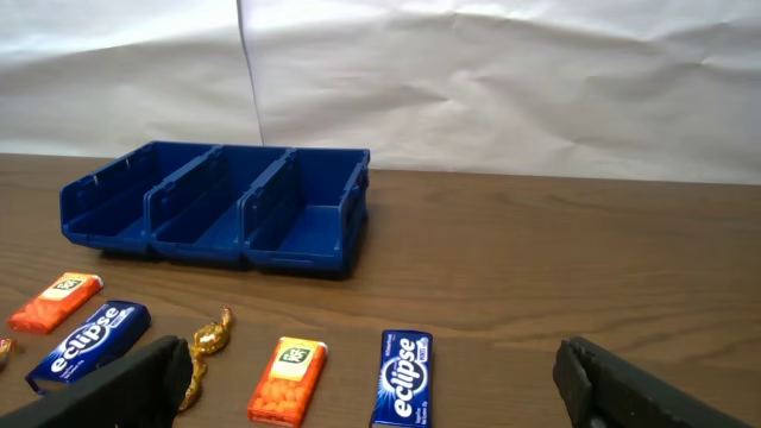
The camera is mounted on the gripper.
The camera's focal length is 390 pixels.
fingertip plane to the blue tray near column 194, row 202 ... 32.0 centimetres
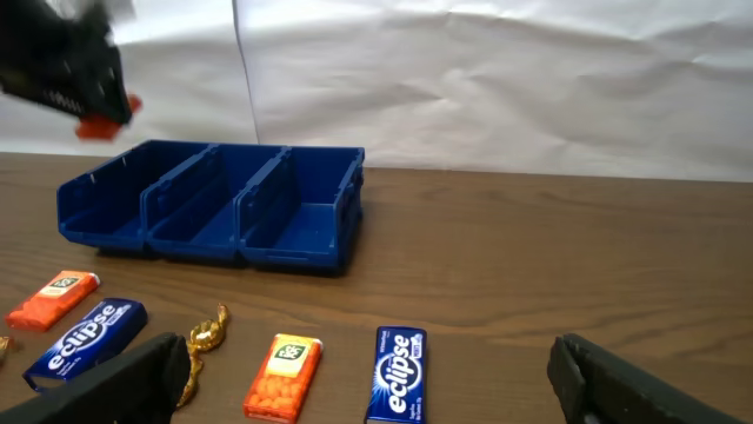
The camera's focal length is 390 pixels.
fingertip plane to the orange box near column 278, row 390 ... 10.0 centimetres
